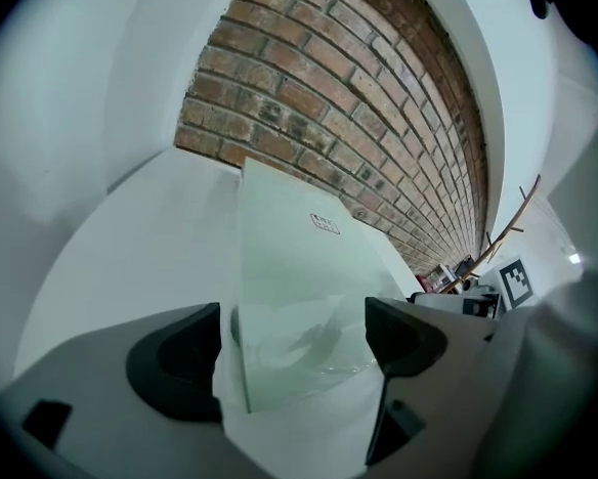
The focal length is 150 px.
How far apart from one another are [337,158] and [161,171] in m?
0.39

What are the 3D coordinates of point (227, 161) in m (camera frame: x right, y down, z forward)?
(-0.163, -0.181, 0.311)

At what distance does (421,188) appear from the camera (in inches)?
20.53

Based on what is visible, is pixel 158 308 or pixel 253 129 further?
pixel 253 129

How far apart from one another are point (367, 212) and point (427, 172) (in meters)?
0.29

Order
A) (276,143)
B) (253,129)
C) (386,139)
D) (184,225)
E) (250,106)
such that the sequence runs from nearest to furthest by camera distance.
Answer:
1. (184,225)
2. (250,106)
3. (253,129)
4. (276,143)
5. (386,139)

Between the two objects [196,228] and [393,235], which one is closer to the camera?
[196,228]

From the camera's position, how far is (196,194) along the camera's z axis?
0.664 feet

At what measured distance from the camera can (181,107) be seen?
0.20 metres

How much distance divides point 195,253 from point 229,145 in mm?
266

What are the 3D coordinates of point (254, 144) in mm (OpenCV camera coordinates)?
(-98, -211, 302)

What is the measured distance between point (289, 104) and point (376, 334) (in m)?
0.38

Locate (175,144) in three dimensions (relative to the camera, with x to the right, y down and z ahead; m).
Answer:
(-0.271, -0.208, 0.248)

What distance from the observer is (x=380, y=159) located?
39.8 cm

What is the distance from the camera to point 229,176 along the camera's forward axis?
0.928ft

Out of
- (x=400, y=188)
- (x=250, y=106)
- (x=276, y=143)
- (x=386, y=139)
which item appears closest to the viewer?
(x=250, y=106)

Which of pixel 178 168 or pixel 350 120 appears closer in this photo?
pixel 178 168

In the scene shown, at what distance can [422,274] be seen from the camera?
1.35 m

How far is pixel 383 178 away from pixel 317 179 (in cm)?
22.9

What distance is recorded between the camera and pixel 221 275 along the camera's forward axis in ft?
0.50

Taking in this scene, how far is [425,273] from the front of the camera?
1370 mm

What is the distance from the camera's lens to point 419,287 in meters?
0.46

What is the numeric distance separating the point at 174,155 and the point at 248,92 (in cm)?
19.5
